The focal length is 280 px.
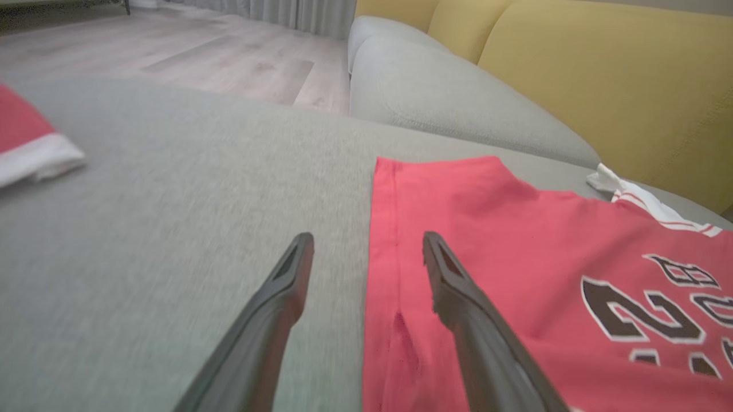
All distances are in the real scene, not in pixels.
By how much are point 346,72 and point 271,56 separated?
0.53 meters

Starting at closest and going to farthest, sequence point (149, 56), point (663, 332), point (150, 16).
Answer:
point (663, 332) → point (149, 56) → point (150, 16)

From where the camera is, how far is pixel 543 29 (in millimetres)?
979

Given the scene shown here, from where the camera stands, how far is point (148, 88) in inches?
11.35

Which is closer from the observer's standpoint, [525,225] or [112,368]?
[112,368]

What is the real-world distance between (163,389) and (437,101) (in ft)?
2.02

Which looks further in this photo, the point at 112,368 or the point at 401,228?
the point at 401,228

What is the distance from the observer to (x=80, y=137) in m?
0.19

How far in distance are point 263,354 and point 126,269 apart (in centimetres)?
10.9

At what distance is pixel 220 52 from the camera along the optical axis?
1.74 metres

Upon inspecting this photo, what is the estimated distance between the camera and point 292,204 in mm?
183

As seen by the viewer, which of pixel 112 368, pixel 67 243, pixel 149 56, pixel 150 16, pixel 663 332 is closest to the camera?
pixel 112 368

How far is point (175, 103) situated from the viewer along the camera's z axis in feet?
0.89

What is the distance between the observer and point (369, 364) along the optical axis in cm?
11.7

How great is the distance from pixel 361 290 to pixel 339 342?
0.03 m

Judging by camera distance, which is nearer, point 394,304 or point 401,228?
point 394,304

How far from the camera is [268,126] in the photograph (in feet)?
0.88

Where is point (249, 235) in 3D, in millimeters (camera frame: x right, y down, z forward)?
(-66, 9, 157)

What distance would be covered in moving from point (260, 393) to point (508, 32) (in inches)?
61.21

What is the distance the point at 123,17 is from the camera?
6.304 feet

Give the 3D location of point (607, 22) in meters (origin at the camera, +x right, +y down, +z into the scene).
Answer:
(0.671, -0.553, 0.740)

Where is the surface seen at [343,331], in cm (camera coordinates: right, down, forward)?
(-1.1, 5.2, 12.9)

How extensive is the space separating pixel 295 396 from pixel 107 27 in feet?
8.50
